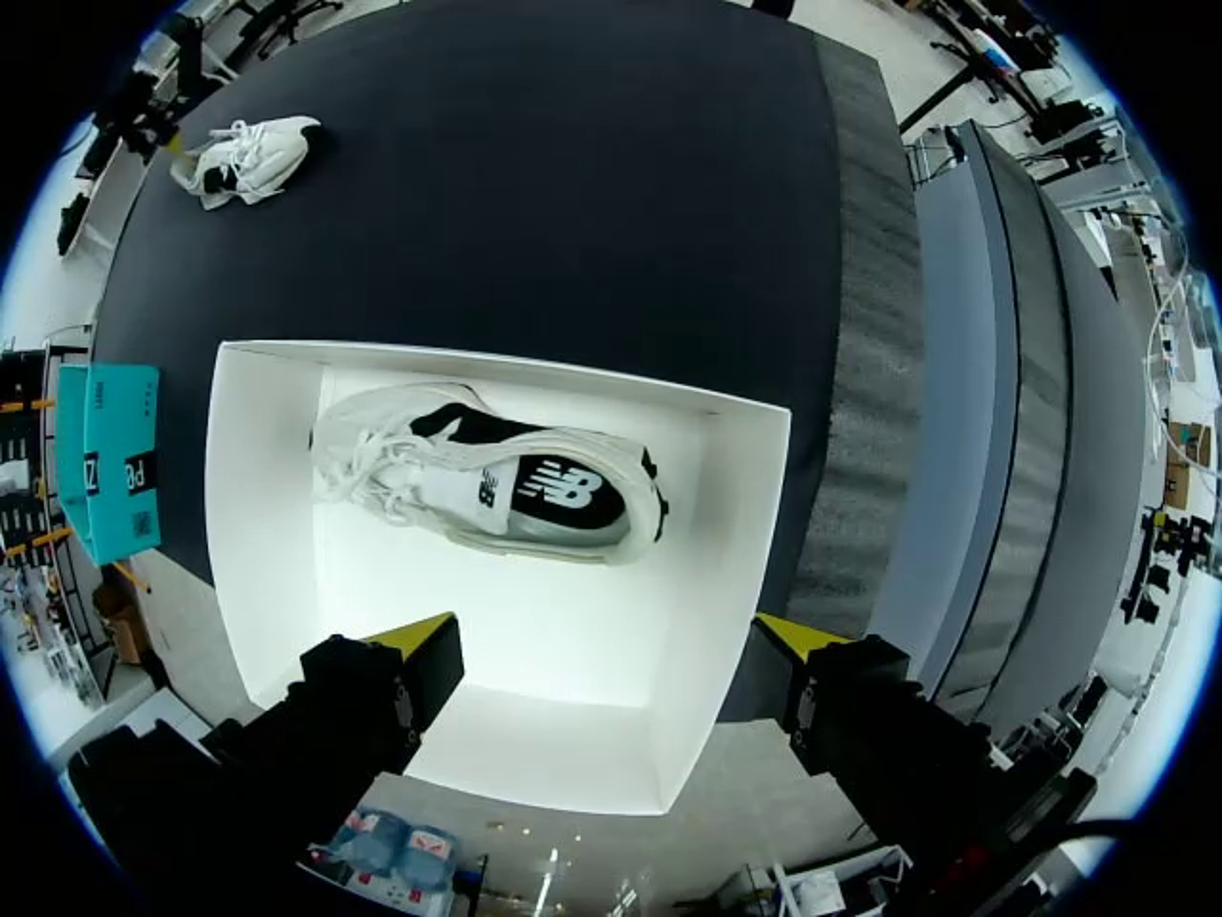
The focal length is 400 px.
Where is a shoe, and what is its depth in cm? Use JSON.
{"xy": [426, 457], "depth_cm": 24.3}
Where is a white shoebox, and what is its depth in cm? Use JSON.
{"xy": [583, 707], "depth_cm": 35.0}
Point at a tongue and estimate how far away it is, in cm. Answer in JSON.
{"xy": [478, 497], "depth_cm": 24.6}
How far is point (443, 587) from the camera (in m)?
0.34
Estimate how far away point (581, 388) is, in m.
0.28
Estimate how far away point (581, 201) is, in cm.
30.4
